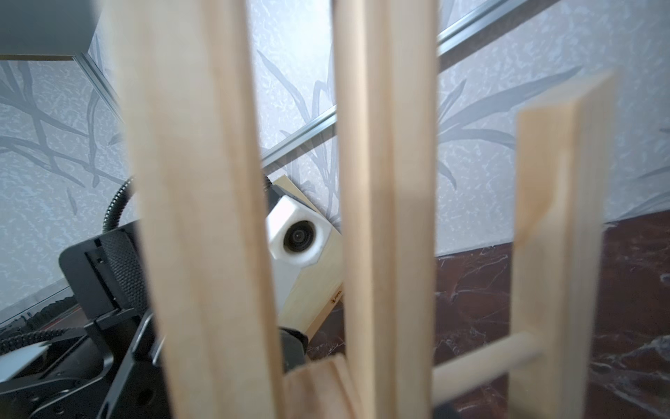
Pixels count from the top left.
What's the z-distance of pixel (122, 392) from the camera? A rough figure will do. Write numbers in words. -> ten centimetres
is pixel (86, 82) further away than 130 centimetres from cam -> no
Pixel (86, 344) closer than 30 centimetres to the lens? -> yes
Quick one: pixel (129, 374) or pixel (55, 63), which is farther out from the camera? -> pixel (55, 63)
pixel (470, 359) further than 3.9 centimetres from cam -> yes
